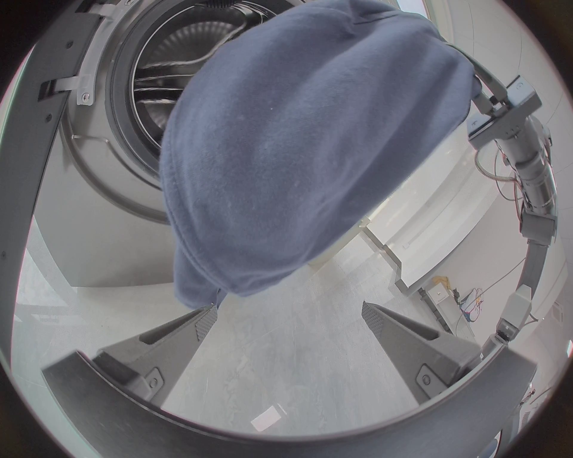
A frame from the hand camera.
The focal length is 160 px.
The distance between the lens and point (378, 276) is 132 centimeters.
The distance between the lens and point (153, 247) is 24 centimeters.
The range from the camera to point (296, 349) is 42 centimeters.
